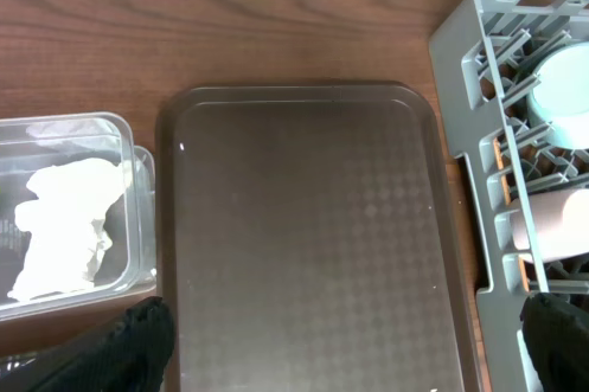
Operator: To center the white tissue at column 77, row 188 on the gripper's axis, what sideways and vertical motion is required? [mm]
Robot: Go 230 millimeters left and 79 millimeters down.
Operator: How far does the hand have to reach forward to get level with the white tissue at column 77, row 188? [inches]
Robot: Approx. 8.6 inches.
